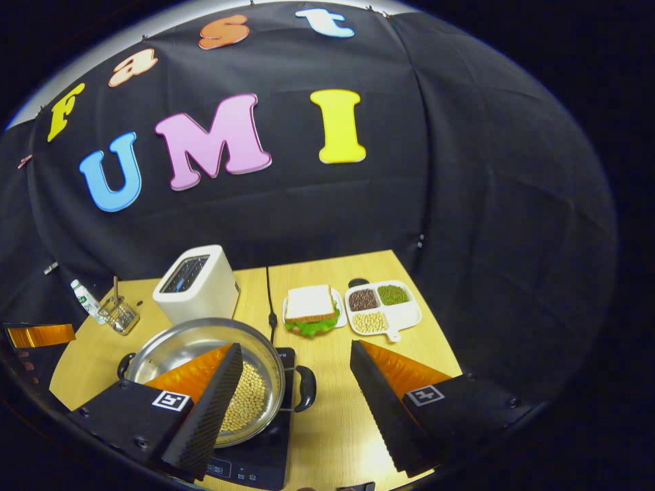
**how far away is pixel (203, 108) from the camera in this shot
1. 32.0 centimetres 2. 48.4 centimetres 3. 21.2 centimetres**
2

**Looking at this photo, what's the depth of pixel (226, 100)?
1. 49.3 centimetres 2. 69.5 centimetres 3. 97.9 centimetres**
1

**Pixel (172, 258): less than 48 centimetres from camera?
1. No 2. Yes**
1

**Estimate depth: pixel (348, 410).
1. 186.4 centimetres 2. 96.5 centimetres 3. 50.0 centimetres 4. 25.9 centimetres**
4

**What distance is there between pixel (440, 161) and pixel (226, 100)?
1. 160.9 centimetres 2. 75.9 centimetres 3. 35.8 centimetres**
2

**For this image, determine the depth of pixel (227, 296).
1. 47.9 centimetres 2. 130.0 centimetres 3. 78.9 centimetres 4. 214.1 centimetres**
1

